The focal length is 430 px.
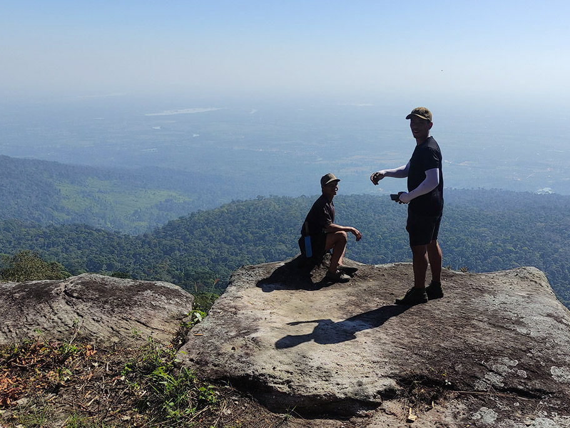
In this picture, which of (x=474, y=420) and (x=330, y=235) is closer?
(x=474, y=420)

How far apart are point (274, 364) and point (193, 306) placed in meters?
2.29

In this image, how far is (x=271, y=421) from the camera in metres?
3.46

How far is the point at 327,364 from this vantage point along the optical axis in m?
3.91

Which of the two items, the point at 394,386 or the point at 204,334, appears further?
the point at 204,334

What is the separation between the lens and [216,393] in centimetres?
368

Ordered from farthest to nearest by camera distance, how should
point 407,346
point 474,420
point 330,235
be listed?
point 330,235 > point 407,346 > point 474,420

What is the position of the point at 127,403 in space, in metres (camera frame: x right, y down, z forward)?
(-1.30, 1.58, 3.77)

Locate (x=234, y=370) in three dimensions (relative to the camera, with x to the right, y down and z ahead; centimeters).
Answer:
(-43, 137, 387)

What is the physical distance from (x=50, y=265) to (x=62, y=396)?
35.4m

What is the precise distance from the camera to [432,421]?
3379 millimetres

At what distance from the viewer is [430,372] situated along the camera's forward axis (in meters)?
3.85

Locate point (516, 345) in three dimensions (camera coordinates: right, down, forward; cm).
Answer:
(234, 133, 420)

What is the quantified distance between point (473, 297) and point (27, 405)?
495cm

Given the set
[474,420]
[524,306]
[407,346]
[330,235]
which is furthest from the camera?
[330,235]

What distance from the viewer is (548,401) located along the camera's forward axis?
3433 mm

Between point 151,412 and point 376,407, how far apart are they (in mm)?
1838

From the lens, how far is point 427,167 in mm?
5013

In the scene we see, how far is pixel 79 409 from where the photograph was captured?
12.3 feet

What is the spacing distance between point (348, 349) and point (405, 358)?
0.55 m

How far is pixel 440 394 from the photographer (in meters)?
3.66

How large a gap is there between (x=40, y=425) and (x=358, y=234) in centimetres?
434
